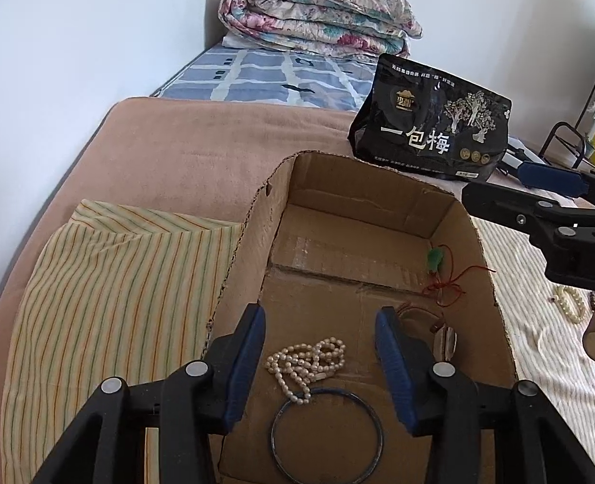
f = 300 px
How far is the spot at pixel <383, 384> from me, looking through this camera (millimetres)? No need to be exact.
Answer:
179 millimeters.
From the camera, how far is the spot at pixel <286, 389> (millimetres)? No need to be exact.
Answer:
166 millimeters.
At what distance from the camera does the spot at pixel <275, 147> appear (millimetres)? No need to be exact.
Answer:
379 millimeters.
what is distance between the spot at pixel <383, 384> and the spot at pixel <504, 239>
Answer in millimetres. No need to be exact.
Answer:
267 millimeters.
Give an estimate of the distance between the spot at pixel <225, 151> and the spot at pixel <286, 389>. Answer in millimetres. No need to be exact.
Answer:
290 millimeters.
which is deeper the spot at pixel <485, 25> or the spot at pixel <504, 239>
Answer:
The spot at pixel <485, 25>.
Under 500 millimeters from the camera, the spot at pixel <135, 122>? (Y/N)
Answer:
Y.
